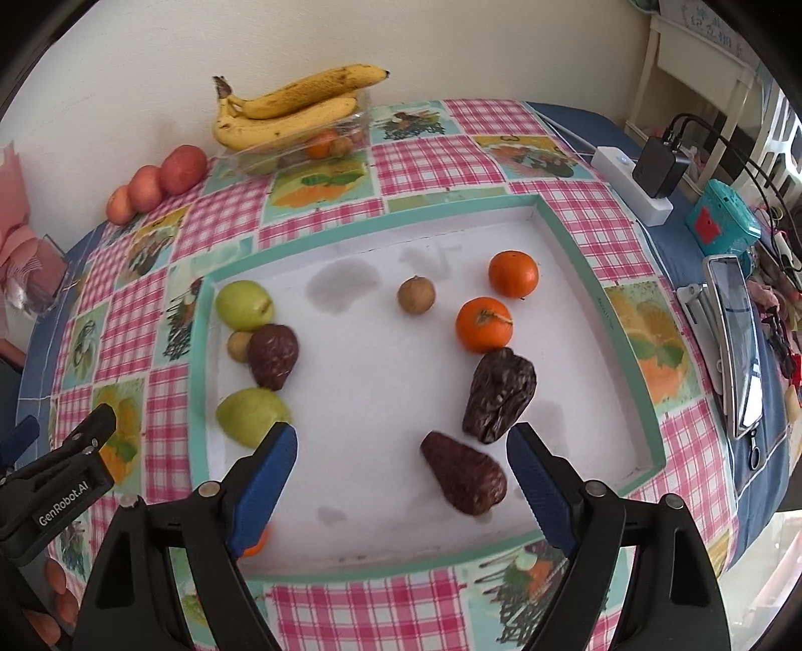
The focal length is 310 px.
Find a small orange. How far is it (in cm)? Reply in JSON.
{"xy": [514, 272], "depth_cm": 19.2}
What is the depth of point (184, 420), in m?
0.200
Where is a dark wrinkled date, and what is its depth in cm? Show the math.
Position in the image: (505, 380)
Opposite edges: (474, 436), (519, 356)
Span in pixels = sqrt((519 - 474)**2 + (436 - 356)**2) = 92 px
Physical span ~ 5.1 cm
Depth = focal length * physical span / span in pixels = 310 * 5.1 / 92 = 17.2 cm
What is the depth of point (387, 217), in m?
0.221
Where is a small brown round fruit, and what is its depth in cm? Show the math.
Position in the image: (416, 295)
Opposite edges: (400, 306), (433, 284)
Span in pixels = sqrt((433 - 400)**2 + (306 - 284)**2) = 40 px
Physical span ~ 2.6 cm
Depth = focal length * physical span / span in pixels = 310 * 2.6 / 40 = 20.1 cm
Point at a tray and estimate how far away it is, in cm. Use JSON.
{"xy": [380, 376], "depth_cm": 19.9}
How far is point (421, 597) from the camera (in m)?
0.139
